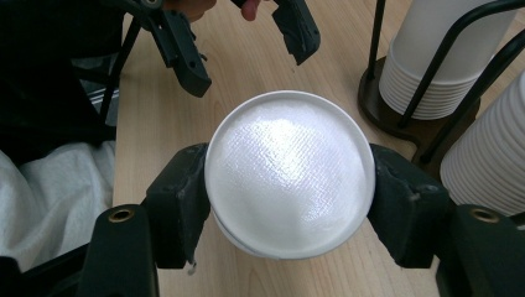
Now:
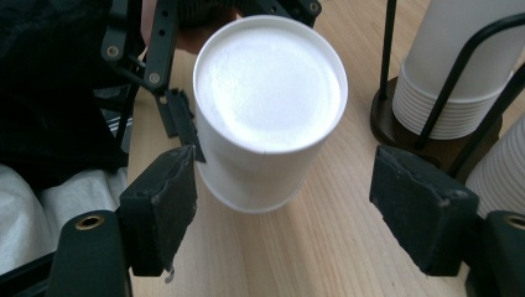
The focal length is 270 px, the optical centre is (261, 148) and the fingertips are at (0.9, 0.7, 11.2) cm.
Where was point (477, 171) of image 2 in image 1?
[452, 151]
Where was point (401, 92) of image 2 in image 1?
[388, 72]
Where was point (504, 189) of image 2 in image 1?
[475, 168]
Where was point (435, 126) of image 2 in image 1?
[417, 107]
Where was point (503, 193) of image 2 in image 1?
[474, 172]
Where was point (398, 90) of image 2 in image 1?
[385, 71]
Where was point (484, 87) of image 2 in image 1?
[466, 69]
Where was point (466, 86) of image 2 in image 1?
[449, 68]
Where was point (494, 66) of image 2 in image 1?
[477, 49]
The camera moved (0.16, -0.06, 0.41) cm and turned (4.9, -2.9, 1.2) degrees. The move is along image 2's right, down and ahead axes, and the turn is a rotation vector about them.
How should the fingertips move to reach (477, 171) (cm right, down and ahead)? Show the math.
Same point in image 1: (452, 151)
Lens distortion: small
Corrected for the turn = (452, 151) rotated by (-4.9, 2.9, -1.2) degrees = (474, 170)
Disparity in x = 474 - 477 = -3 px, too small to triangulate
Depth by eye ≈ 19.2 cm
Right of the camera ≈ 15.5 cm
Down from the camera ≈ 1.7 cm
Offset = (right, down, depth) - fingertips = (15.5, 1.7, 19.2) - (0.9, 0.7, 11.2) = (14.6, 1.0, 8.0) cm
Between the fingers? no
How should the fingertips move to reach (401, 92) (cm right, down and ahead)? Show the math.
Same point in image 1: (388, 72)
Lens distortion: small
Corrected for the turn = (388, 72) rotated by (-4.9, 2.9, -1.2) degrees = (401, 92)
Disparity in x = 401 - 401 = 0 px, too small to triangulate
Depth by eye ≈ 23.2 cm
Right of the camera = (x - centre x) × depth / focal length = (401 - 261) × 23.2 / 270 = 12.0 cm
Down from the camera = (y - centre y) × depth / focal length = (92 - 148) × 23.2 / 270 = -4.8 cm
Offset = (right, down, depth) - fingertips = (12.0, -4.8, 23.2) - (0.9, 0.7, 11.2) = (11.1, -5.5, 12.0) cm
Between the fingers? no
